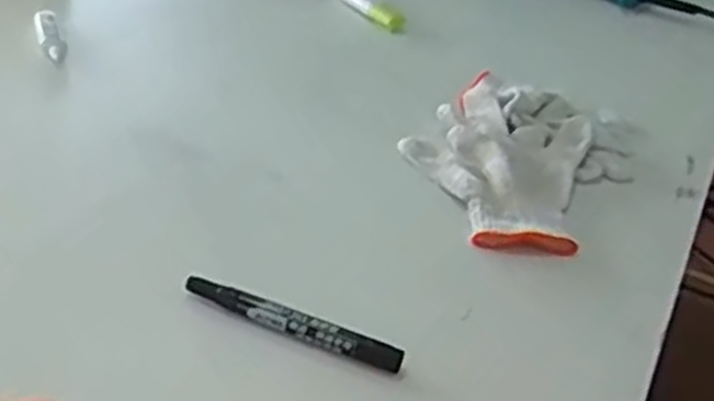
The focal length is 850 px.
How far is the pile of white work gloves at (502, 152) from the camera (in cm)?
65.5
